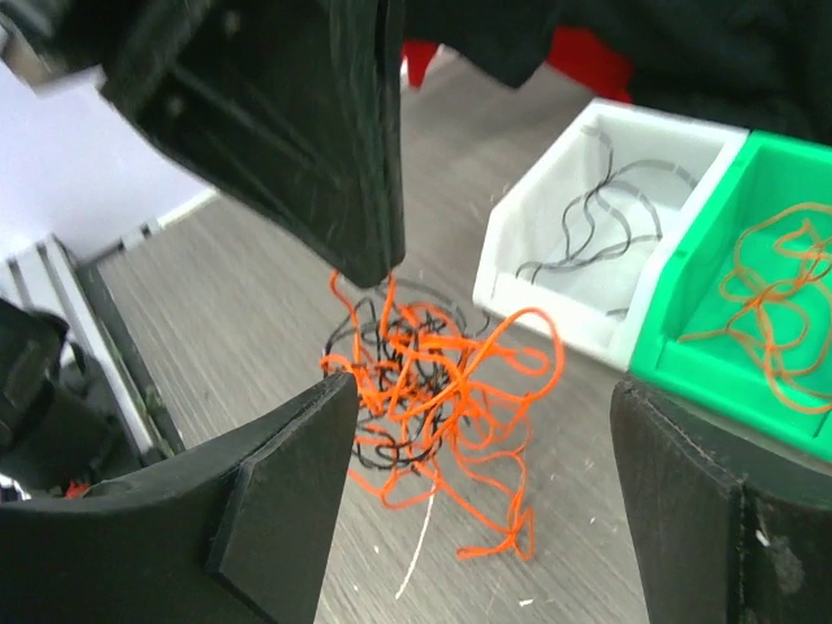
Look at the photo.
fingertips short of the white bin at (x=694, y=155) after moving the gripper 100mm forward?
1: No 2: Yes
2
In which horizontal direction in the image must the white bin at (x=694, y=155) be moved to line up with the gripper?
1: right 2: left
2
